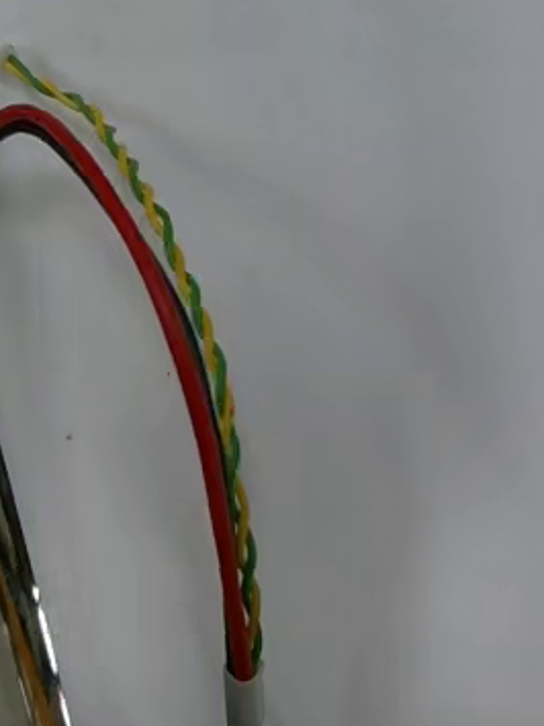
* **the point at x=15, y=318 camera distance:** 12.9 centimeters
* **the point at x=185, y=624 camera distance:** 13.7 centimeters
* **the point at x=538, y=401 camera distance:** 12.0 centimeters
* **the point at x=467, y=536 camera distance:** 12.7 centimeters
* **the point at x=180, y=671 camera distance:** 13.9 centimeters
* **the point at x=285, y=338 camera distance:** 12.4 centimeters
